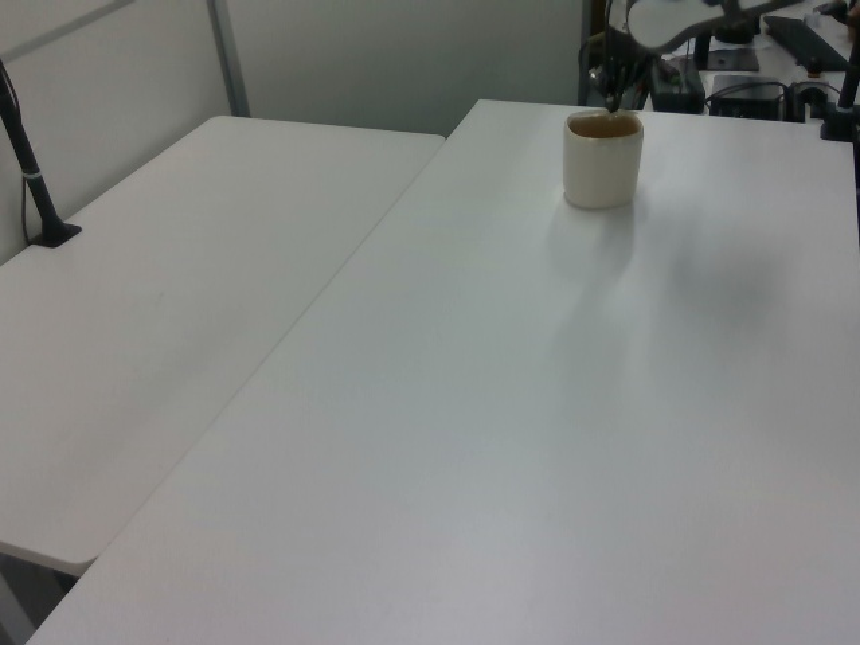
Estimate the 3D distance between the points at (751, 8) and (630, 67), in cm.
34.0
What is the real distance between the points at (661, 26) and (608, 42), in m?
0.212
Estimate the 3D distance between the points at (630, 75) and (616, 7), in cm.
15.4
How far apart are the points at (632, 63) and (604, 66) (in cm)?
5.1
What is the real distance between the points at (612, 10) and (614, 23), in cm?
2.0
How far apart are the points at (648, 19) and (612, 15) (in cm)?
16.4
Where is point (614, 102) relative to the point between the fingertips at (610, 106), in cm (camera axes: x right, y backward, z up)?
0.2, 2.3, 0.1
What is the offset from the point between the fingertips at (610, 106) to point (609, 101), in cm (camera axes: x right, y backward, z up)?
-0.8, 2.6, 0.2
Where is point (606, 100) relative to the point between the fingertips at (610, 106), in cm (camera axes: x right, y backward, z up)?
-1.2, 2.4, 0.5
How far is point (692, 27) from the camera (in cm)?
104.0
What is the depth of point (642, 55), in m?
1.268
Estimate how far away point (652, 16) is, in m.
1.057
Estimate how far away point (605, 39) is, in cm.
126.8
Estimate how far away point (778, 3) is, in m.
0.959
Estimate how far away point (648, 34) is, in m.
1.075
